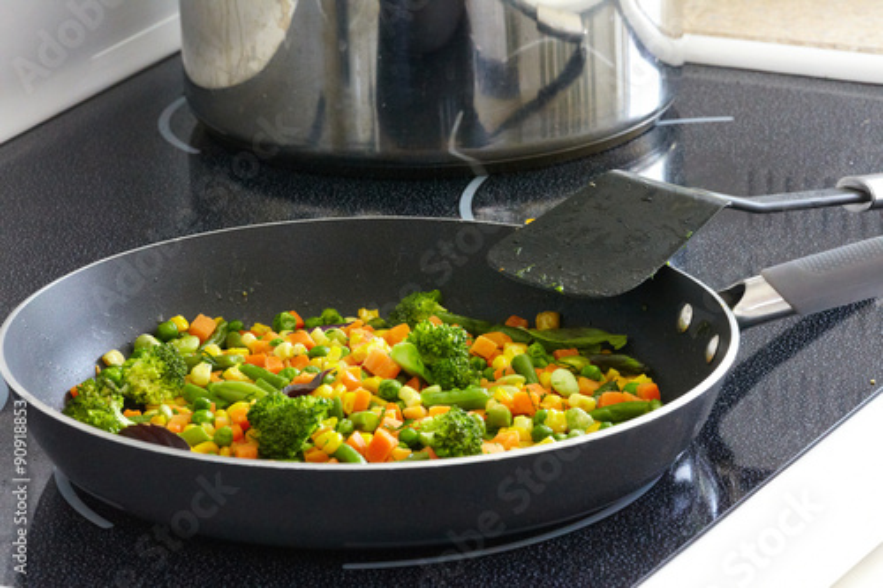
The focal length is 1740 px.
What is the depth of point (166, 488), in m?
0.555
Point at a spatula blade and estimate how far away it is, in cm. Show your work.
Location: (604, 235)
Opposite edges: (493, 267), (723, 198)
Size in the image = sqrt((723 - 493)^2 + (267 - 198)^2) = 240 px
Actual size ≈ 9.3 cm
Depth = focal length * actual size / size in the image = 1740 * 9.3 / 240 = 67.4 cm
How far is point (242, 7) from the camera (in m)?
0.840
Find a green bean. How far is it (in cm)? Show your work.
Location: (237, 391)
Opposite edges: (209, 389), (265, 392)
Size in the image = sqrt((265 - 209)^2 + (392 - 389)^2) = 56 px
Actual size ≈ 2.1 cm
Depth = focal length * actual size / size in the image = 1740 * 2.1 / 56 = 65.2 cm
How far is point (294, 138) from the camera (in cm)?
86.3
